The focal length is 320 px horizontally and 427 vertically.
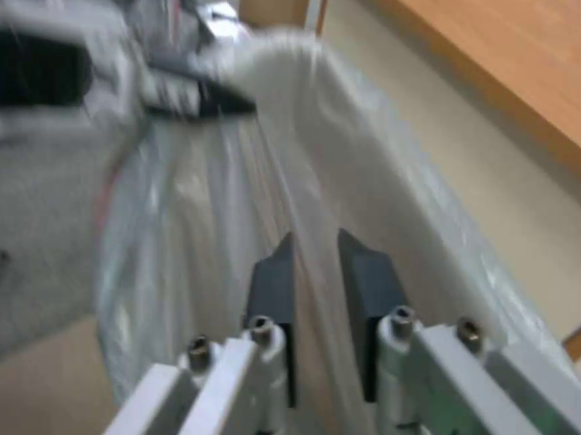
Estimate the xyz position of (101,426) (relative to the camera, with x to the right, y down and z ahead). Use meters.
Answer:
(-0.290, 0.240, 0.487)

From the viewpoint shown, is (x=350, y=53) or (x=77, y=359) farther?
(x=77, y=359)

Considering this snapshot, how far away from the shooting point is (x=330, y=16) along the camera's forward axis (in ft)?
1.365

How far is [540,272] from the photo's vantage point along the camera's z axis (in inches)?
11.16

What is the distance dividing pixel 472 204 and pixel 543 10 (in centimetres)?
23.9

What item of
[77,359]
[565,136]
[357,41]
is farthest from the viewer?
[77,359]

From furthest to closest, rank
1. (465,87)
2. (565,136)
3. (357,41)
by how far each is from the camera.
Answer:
(357,41) > (465,87) > (565,136)

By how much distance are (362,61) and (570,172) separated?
9.04 inches

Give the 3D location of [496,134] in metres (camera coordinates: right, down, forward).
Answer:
(0.184, -0.056, 0.285)

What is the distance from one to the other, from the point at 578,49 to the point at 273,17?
875 mm

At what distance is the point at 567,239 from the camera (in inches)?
10.16

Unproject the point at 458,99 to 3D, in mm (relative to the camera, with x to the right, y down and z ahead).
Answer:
(160, -85, 306)

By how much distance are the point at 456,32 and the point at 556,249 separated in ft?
0.567

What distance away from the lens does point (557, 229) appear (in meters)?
0.263

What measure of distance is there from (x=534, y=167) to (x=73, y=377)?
2.125ft

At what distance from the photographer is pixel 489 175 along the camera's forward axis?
0.301 m

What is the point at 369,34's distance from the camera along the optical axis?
14.62 inches

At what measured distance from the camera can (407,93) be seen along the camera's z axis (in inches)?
13.89

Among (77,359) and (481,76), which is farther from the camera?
(77,359)

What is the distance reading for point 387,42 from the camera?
0.355 metres

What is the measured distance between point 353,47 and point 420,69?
0.098 meters

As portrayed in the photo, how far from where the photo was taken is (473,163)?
12.29 inches

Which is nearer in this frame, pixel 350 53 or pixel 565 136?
pixel 565 136
